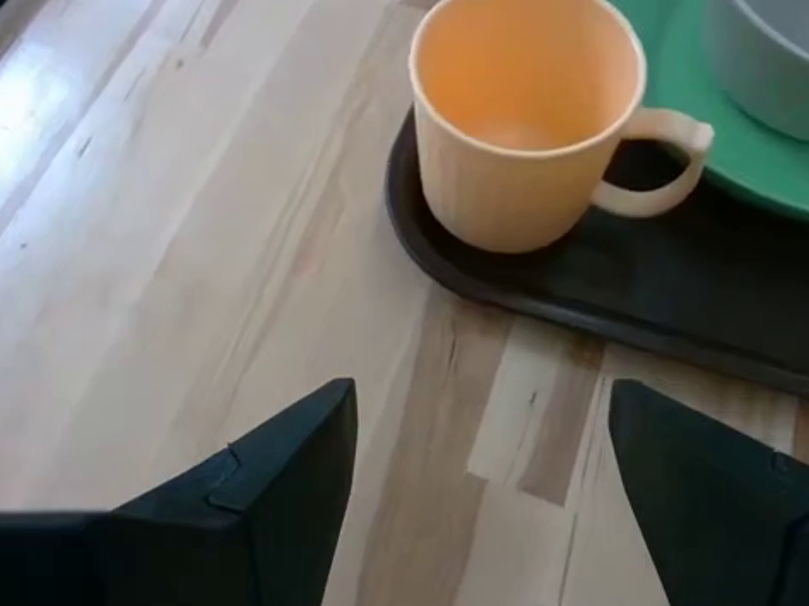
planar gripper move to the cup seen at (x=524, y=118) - right by 3 cm / up by 5 cm
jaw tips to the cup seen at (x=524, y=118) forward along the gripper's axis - 19 cm
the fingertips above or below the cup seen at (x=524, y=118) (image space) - below
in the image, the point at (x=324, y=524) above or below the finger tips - below
